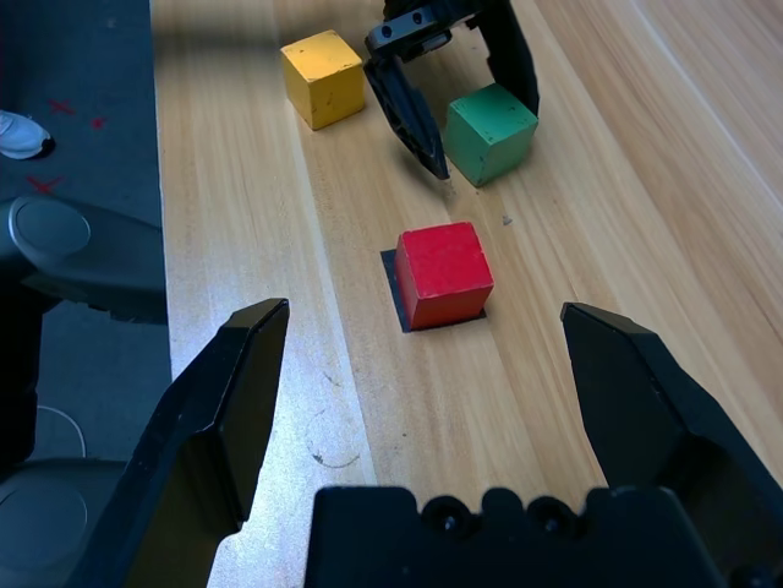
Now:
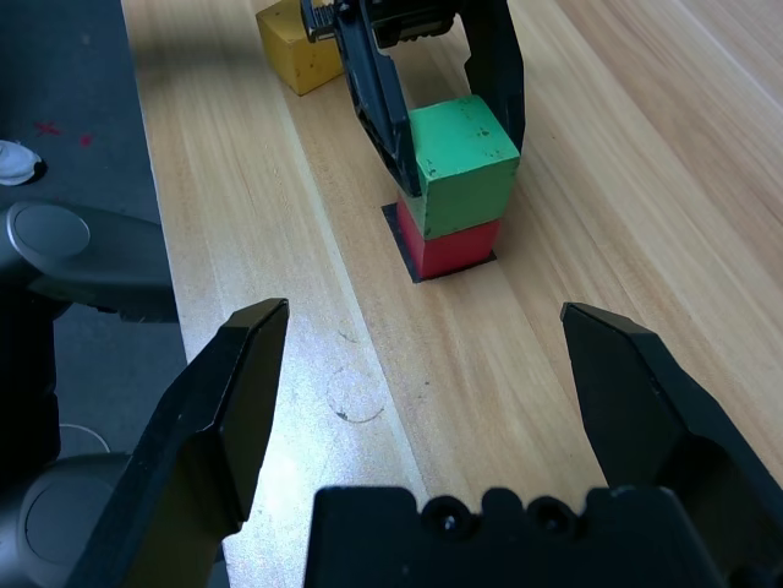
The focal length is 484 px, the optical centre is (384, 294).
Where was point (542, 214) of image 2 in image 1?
[535, 277]
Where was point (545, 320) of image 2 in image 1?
[525, 382]
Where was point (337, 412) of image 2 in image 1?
[313, 454]
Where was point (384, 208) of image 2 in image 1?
[383, 254]
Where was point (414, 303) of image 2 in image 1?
[401, 353]
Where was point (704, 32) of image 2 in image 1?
[710, 113]
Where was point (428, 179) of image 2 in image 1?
moved
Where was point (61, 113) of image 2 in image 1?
[76, 93]
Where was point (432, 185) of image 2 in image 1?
moved
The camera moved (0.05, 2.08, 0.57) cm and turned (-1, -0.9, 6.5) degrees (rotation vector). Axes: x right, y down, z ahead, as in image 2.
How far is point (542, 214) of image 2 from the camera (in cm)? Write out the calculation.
In image 1: (535, 277)
Lens distortion: small
With the camera's turn undone = (535, 277) rotated by (1, 0.9, -6.5) degrees = (540, 251)
Shift in y = 251 - 214 = 37 px
Pixels from centre = 251 - 294 = -43 px
Depth = (focal length * move down - pixels from centre * move ahead) / shift = (484 * 2.08 - (-43) * 0.57) / 37 = (1006.72 - (-24.51)) / 37 = 1031.23 / 37 = 27.9 cm
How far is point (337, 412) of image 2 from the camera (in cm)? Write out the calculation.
In image 1: (313, 454)
Lens distortion: small
With the camera's turn undone = (313, 454) rotated by (1, 0.9, -6.5) degrees = (339, 451)
Shift in y = 451 - 412 = 39 px
Pixels from centre = 451 - 294 = 157 px
Depth = (focal length * move down - pixels from centre * move ahead) / shift = (484 * 2.08 - 157 * 0.57) / 39 = (1006.72 - 89.49) / 39 = 917.23 / 39 = 23.5 cm
